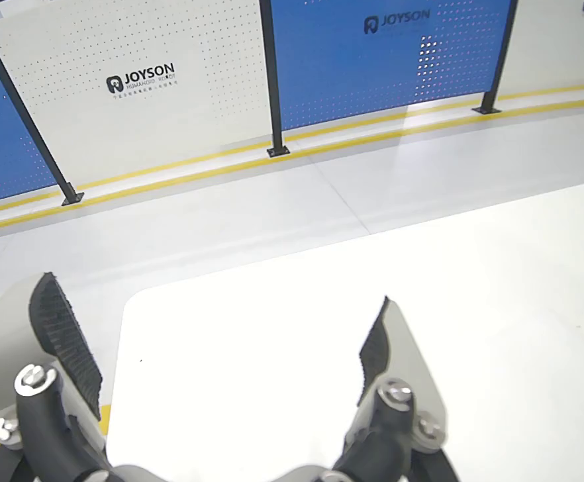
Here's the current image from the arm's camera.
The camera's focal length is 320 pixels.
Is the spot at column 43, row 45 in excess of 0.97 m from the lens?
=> Yep.
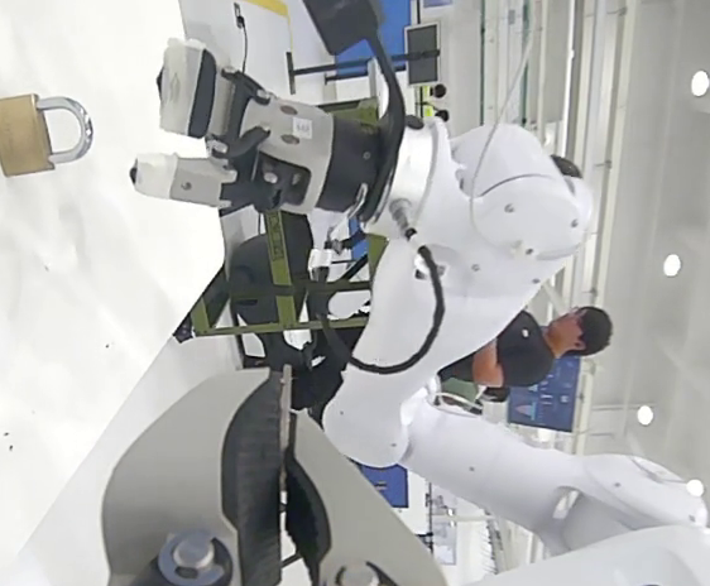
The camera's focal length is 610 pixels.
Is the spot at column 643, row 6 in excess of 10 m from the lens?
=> Nope.
